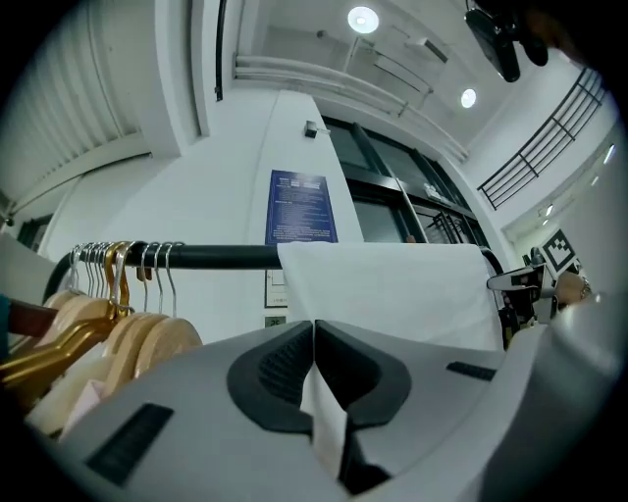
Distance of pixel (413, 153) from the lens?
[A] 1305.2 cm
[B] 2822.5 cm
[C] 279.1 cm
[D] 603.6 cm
C
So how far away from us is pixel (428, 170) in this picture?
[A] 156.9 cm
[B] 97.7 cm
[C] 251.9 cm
C
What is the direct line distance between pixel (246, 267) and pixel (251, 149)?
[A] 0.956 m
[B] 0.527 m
A
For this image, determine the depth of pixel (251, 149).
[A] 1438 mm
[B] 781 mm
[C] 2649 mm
B
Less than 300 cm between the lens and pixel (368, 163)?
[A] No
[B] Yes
B
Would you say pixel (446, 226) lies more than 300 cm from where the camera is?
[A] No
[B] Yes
A
